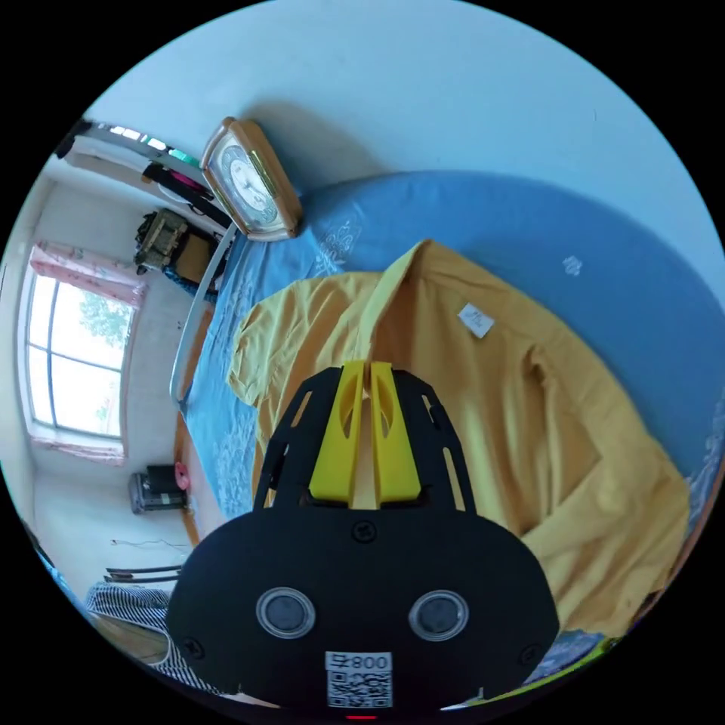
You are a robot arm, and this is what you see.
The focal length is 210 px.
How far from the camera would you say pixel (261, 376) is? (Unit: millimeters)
Around 452 millimeters.
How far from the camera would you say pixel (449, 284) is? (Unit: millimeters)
Around 241 millimeters.
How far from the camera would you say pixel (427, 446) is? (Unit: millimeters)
Around 72 millimeters.
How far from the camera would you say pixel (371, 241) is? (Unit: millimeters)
Around 347 millimeters.
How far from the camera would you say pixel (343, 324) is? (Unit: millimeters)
Around 332 millimeters.
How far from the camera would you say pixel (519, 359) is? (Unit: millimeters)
Around 189 millimeters.
